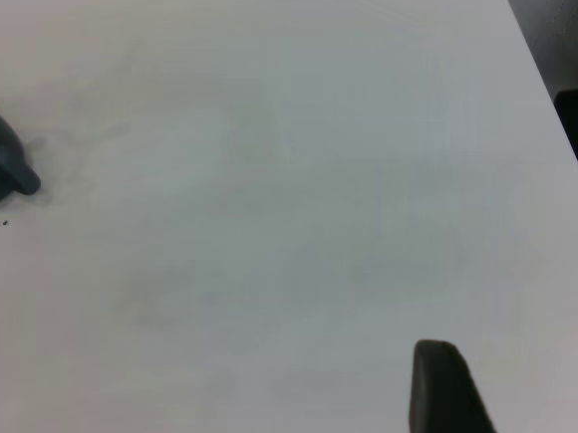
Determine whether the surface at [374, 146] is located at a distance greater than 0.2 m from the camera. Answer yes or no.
yes
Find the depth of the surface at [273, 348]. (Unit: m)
0.481 m
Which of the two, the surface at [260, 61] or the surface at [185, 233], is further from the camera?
the surface at [260, 61]
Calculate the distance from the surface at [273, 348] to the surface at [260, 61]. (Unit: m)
0.309 m
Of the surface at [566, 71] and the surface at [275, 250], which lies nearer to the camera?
the surface at [275, 250]
